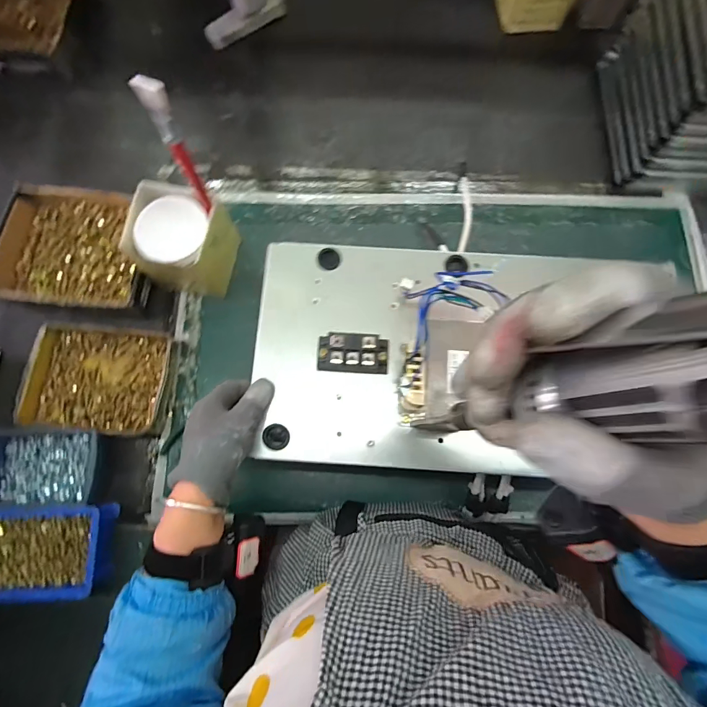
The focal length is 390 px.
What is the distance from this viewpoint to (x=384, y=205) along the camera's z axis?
0.64 m

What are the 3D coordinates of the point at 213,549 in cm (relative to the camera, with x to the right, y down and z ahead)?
(-13.1, 18.4, 36.2)

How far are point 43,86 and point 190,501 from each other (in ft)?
2.49

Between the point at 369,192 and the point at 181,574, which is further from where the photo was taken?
the point at 369,192

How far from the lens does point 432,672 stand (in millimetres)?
208

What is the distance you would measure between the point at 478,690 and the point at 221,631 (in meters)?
0.24

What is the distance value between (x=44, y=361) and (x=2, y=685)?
40.2 cm

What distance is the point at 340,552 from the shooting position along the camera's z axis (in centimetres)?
29.9

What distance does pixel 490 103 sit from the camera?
2.249ft

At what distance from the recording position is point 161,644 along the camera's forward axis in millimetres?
304

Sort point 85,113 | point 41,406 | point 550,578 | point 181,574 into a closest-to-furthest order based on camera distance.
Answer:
point 181,574 < point 550,578 < point 41,406 < point 85,113

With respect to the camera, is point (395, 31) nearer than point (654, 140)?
No

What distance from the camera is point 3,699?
0.47 m

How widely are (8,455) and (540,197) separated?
2.869 ft

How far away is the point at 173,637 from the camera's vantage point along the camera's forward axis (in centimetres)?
31.0

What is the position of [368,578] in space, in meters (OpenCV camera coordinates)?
(0.011, 0.157, 0.269)

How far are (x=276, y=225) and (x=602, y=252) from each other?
1.772ft

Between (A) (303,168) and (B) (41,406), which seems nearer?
(B) (41,406)

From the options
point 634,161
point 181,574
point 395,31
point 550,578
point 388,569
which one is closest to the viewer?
point 388,569

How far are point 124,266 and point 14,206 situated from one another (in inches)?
6.50

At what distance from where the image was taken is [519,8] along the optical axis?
2.247ft

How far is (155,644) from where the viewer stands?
11.90 inches

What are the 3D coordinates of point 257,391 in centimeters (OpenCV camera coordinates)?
(-10.2, 4.1, 41.2)
